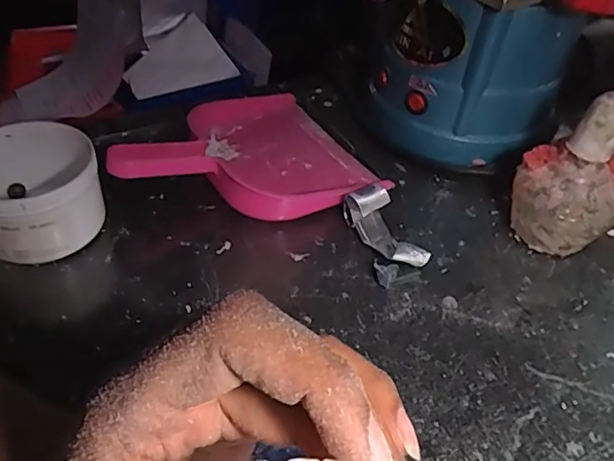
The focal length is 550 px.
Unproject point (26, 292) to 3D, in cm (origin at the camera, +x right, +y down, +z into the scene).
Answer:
(-20.0, 4.4, 37.9)

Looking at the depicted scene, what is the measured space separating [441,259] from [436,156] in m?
0.12

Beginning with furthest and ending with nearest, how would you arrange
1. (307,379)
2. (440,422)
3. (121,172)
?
1. (121,172)
2. (440,422)
3. (307,379)

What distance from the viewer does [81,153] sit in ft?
1.34

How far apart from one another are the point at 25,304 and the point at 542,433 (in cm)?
34.3

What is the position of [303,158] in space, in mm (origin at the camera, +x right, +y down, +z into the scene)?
(-3, -65, 488)

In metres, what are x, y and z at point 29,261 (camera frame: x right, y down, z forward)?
(-0.196, 0.022, 0.375)

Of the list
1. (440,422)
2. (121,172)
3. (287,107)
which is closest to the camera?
(440,422)

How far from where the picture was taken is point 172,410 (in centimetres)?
13.6

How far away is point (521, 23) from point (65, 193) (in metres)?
0.35

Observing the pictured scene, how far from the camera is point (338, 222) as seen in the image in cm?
43.4

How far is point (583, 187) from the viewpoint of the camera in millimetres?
395

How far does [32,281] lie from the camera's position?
38.2cm

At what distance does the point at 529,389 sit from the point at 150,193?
0.30 metres

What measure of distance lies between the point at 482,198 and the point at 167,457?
15.07 inches

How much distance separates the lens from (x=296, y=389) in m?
0.12

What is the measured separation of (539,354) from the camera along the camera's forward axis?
36.1 centimetres

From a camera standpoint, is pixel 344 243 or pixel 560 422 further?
pixel 344 243

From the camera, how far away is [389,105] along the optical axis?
1.682ft

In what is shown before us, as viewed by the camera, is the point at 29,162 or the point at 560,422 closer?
the point at 560,422

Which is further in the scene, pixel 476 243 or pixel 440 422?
pixel 476 243

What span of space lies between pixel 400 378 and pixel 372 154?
0.23 m

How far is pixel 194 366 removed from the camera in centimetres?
13.0
